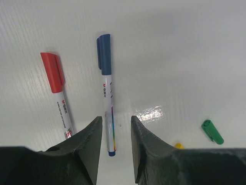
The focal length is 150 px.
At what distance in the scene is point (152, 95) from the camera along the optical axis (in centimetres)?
18.3

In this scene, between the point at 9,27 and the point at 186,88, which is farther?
the point at 186,88

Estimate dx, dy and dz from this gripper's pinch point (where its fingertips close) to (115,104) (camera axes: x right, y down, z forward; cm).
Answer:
(-0.3, -1.2, 3.0)

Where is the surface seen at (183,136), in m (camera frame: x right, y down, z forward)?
(0.080, 0.058, 0.204)

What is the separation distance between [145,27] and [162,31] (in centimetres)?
2.0

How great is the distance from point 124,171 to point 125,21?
0.186 metres

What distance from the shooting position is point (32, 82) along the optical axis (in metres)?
0.157

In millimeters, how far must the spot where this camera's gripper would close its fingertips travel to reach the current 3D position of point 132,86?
47

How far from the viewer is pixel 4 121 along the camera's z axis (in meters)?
0.161

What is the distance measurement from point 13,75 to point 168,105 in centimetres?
17.8

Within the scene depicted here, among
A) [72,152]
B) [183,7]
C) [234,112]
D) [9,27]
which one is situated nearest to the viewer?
[72,152]

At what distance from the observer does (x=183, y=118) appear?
0.198m

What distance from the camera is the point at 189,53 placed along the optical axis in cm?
17.9

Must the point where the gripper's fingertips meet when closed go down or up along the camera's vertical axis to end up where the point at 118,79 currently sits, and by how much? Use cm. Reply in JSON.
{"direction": "up", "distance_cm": 4.1}

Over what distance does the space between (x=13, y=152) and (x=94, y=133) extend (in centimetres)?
7.4

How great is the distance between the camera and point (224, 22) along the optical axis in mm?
178

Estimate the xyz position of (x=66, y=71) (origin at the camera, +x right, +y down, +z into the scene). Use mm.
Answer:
(-63, -24, 161)

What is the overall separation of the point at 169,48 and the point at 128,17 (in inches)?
2.27

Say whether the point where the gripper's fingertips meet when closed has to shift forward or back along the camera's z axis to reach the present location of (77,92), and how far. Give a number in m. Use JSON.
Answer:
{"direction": "forward", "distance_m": 0.019}

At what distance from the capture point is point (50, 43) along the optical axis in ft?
0.500

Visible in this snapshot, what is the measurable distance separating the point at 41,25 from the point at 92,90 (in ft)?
0.269

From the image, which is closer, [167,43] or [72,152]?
[72,152]

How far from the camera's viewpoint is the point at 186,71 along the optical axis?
18.4 cm

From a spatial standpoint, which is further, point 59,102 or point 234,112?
point 234,112

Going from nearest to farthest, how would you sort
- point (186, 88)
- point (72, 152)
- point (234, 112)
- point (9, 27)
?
point (72, 152), point (9, 27), point (186, 88), point (234, 112)

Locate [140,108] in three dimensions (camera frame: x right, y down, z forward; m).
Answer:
(0.019, 0.018, 0.184)

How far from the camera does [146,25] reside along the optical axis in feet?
0.539
